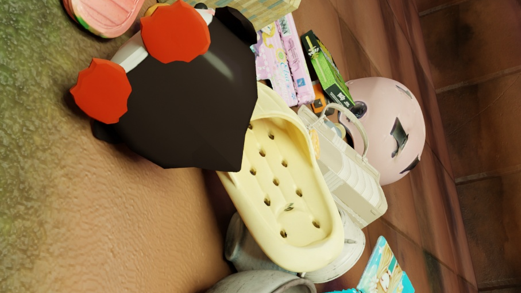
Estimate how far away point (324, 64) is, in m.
0.965
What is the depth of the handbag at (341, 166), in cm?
80.7
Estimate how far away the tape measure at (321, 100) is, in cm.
96.4
